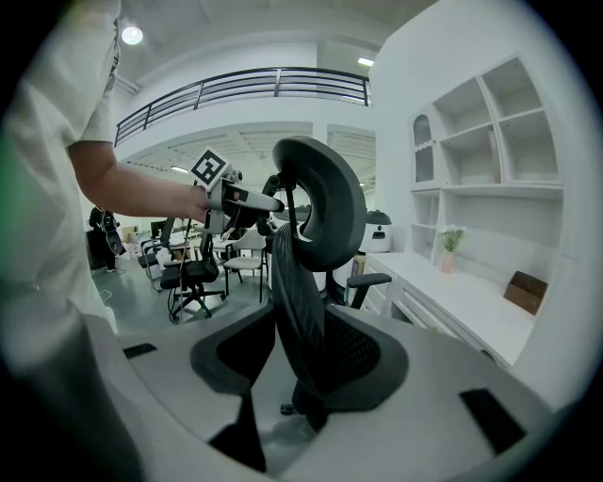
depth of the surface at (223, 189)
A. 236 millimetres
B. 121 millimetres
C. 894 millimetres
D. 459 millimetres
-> A. 236 millimetres
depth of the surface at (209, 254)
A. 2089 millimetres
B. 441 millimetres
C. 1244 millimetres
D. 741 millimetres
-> C. 1244 millimetres
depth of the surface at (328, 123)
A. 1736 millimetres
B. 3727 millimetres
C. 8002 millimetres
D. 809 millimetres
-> A. 1736 millimetres
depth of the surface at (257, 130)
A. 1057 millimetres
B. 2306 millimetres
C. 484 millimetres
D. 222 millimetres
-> B. 2306 millimetres
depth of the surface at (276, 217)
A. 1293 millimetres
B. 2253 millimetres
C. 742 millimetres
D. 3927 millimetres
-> A. 1293 millimetres
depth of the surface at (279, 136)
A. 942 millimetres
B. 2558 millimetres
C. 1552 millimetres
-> B. 2558 millimetres
